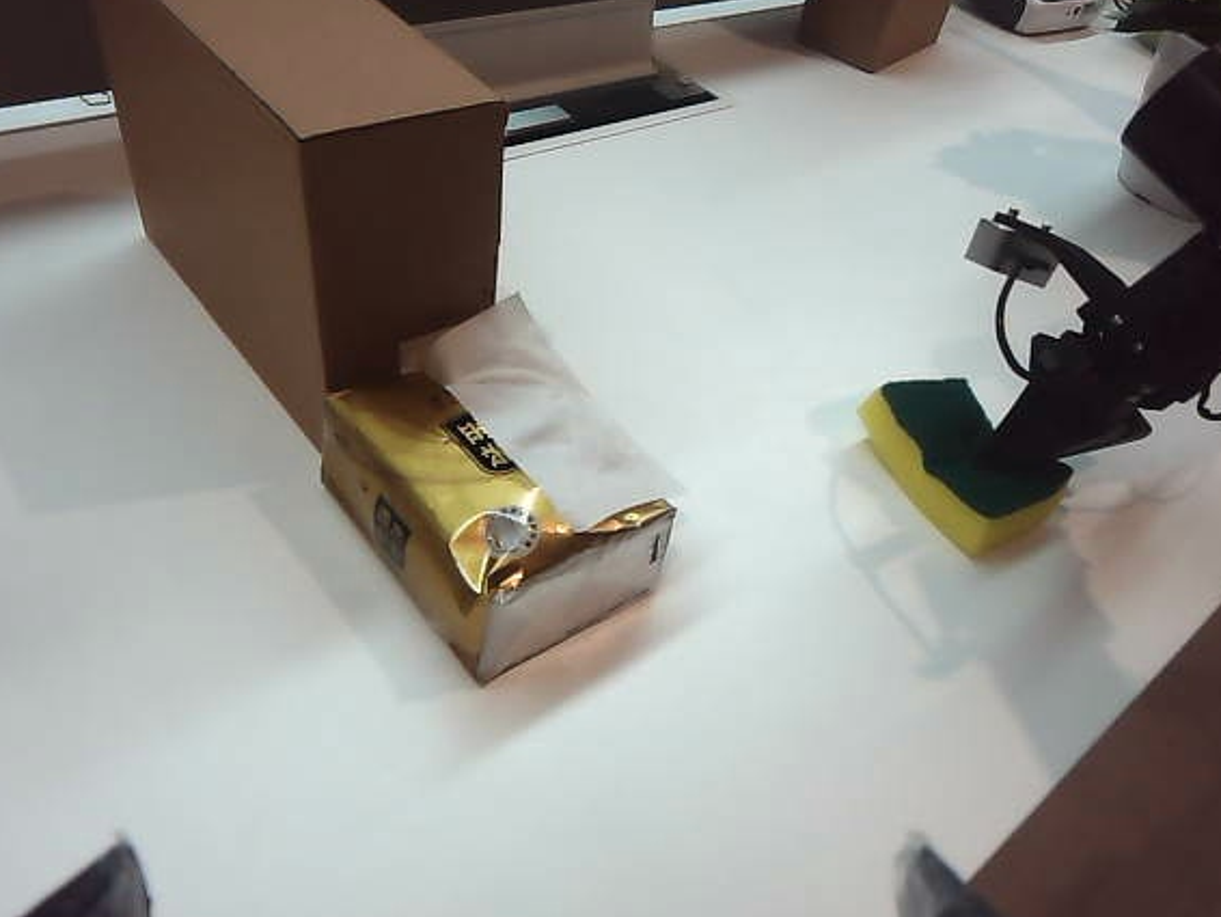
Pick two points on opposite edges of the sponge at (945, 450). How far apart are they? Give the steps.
Physical size ≈ 11.0 cm
Edges: (877, 393), (1036, 526)
Size in the image = √((1036 − 877)² + (526 − 393)²) = 207 px
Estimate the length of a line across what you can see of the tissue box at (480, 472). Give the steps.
Physical size ≈ 13.8 cm
Edges: (406, 376), (594, 621)
Size in the image = √((594 − 406)² + (621 − 376)²) = 309 px
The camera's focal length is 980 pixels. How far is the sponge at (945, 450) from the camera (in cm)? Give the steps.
Distance = focal length × physical size ÷ size in the image = 980 × 11.0 ÷ 207 = 52.1 cm
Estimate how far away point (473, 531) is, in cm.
38.8
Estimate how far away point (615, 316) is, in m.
0.612
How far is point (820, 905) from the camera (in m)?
0.363
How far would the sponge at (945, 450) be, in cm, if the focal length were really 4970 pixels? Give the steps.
Distance = focal length × physical size ÷ size in the image = 4970 × 11.0 ÷ 207 = 264.1 cm
